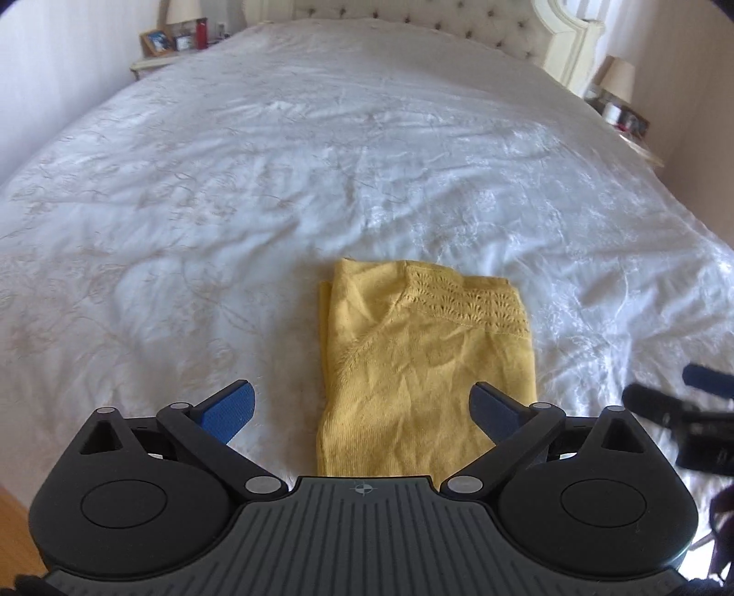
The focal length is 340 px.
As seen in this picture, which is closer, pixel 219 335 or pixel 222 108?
pixel 219 335

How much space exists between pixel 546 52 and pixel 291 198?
1672mm

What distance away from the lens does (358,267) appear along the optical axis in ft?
1.15

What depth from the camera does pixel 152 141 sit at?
19.85 inches

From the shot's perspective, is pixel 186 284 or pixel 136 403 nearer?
pixel 136 403

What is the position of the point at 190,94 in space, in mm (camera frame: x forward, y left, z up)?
(636, 427, 525)

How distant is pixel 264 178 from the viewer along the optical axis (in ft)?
1.48

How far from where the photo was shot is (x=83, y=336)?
10.60 inches

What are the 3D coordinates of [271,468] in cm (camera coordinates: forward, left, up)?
(24.1, 7.3, -12.9)

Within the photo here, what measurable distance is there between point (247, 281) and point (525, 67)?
154.1 centimetres

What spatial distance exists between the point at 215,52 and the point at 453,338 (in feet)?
3.87

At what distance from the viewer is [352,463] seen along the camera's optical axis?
0.25 meters

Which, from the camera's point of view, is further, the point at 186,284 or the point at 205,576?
the point at 186,284

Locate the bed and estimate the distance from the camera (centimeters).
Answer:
[321,161], 49.1 centimeters

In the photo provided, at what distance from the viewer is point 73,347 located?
0.26m

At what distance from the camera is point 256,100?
0.63 meters

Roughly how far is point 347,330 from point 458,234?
221 mm

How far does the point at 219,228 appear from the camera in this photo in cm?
38.6
